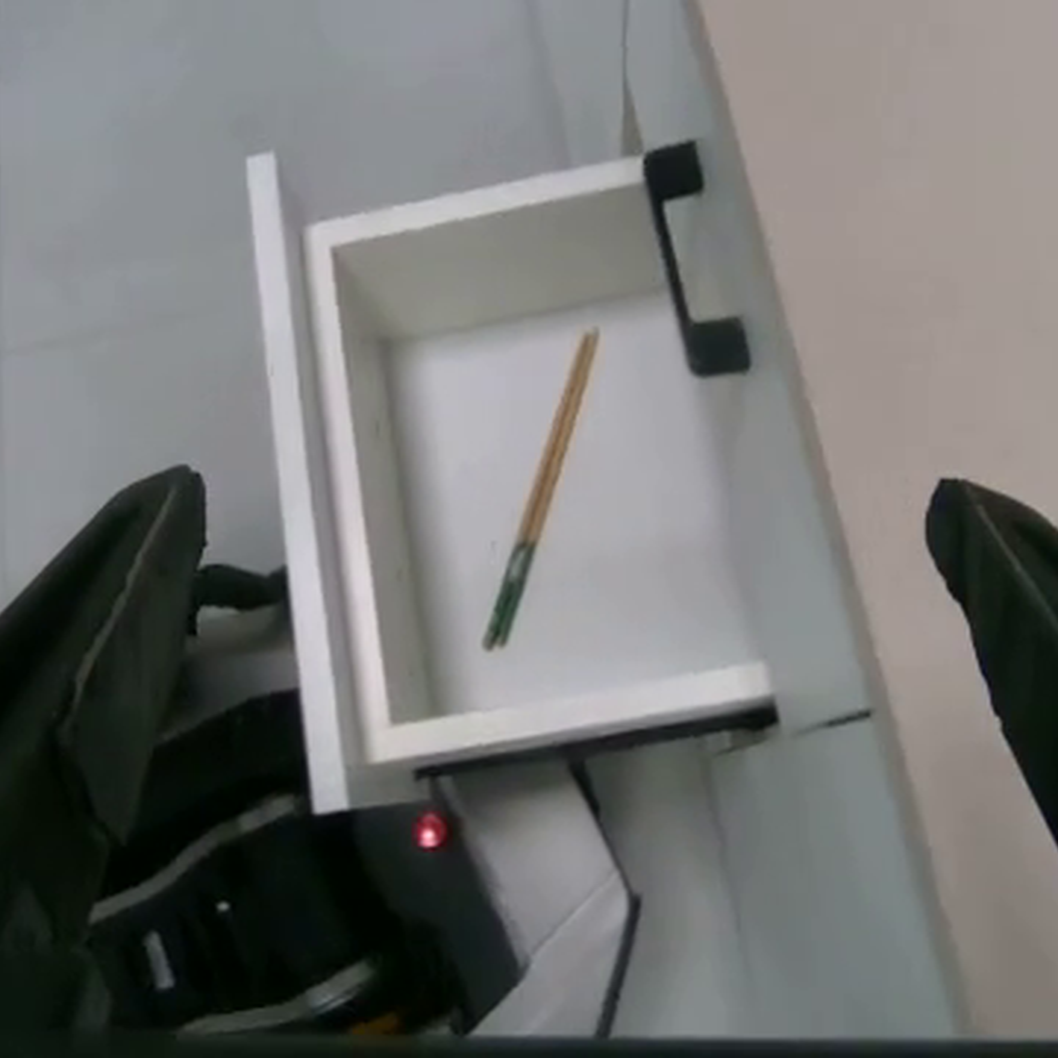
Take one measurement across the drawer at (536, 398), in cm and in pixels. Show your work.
Real size ~ 33.0 cm
Opposite edges: (514, 183), (572, 742)
Apparent size = sqrt((572 - 514)**2 + (742 - 183)**2) = 562 px
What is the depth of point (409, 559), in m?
0.67
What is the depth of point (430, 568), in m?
0.68
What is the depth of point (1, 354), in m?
1.22
